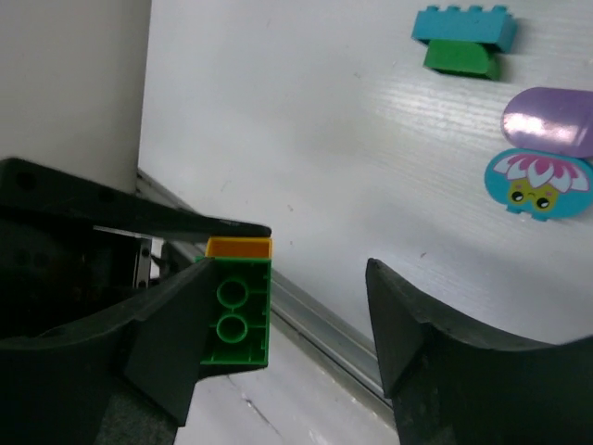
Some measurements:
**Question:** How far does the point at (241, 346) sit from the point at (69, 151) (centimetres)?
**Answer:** approximately 63.8 centimetres

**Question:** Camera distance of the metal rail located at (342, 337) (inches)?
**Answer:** approximately 15.6 inches

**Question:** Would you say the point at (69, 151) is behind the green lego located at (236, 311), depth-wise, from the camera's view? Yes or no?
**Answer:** yes

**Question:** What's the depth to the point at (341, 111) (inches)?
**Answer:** approximately 14.2 inches

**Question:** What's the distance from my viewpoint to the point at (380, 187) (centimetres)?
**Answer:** approximately 34.2 centimetres

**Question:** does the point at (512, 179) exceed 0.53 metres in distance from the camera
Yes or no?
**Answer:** no

